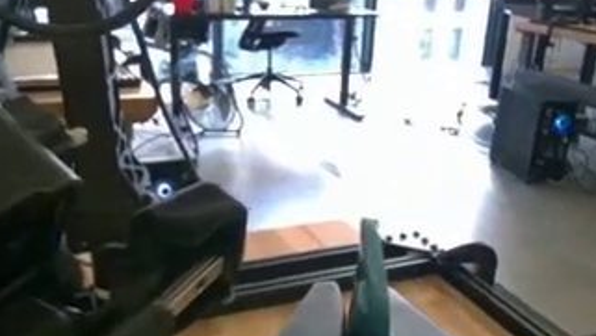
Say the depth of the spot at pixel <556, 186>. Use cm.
It's 342.9 centimeters away.
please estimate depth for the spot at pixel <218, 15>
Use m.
Approximately 4.076 meters.
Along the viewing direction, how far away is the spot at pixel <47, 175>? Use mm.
Looks like 158 millimeters.
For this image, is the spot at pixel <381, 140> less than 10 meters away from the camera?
Yep
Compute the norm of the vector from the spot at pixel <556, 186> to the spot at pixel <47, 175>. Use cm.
Around 361.8 centimeters, point to point.
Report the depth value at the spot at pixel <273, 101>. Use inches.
Roughly 194.7 inches.
